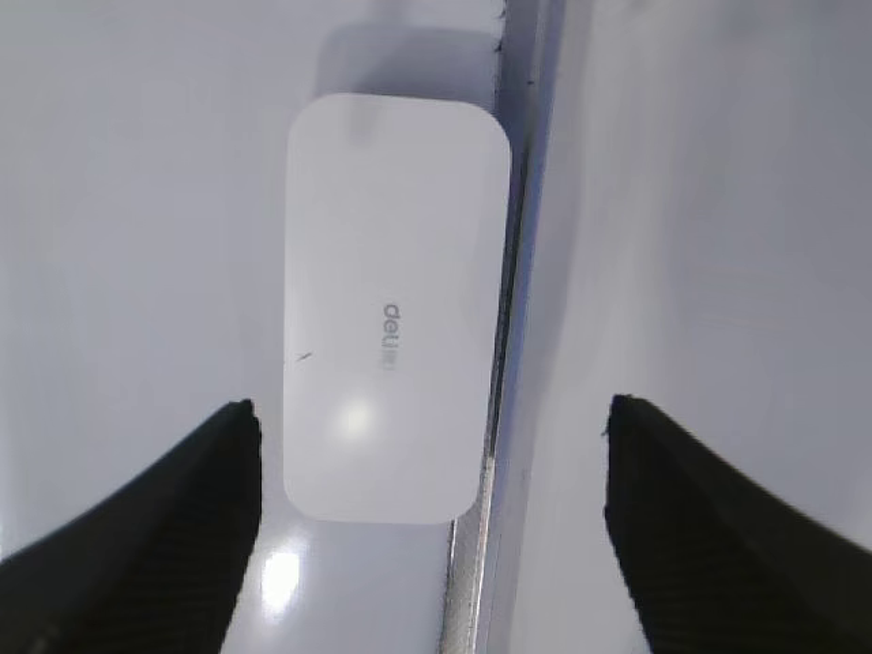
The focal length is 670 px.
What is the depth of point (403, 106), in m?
0.195
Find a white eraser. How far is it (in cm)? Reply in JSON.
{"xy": [398, 180], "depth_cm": 19.8}
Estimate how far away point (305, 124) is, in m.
0.194
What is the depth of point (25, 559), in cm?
7.3
